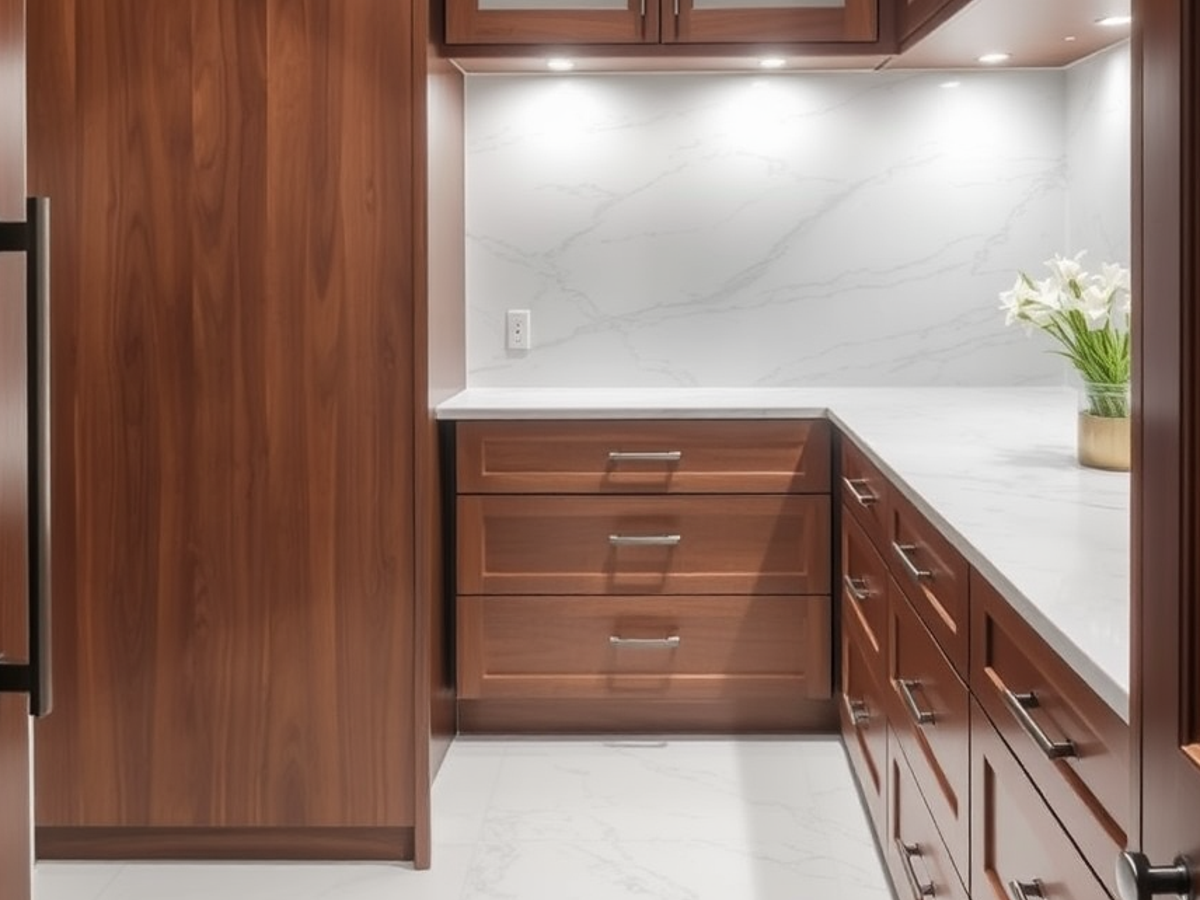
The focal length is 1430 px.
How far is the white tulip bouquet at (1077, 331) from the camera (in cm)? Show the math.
Edges: (1082, 257), (1083, 409)
Real size ≈ 26.8 cm
Size in the image = √((1083 - 1082)² + (409 - 257)²) = 152 px
Depth = focal length × real size / size in the image = 1430 × 26.8 / 152 = 252.1 cm
